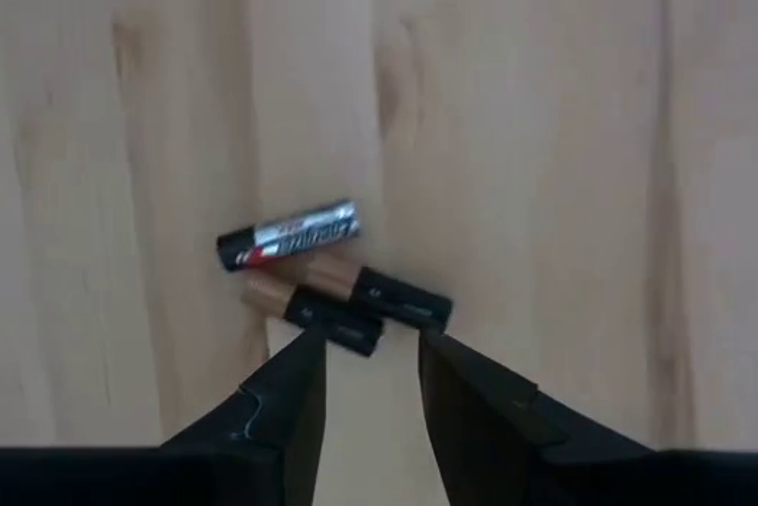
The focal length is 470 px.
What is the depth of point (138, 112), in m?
0.168
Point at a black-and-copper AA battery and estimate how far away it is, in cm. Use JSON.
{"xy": [287, 302], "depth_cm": 16.1}
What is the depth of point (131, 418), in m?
0.183
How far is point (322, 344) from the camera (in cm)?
9.2
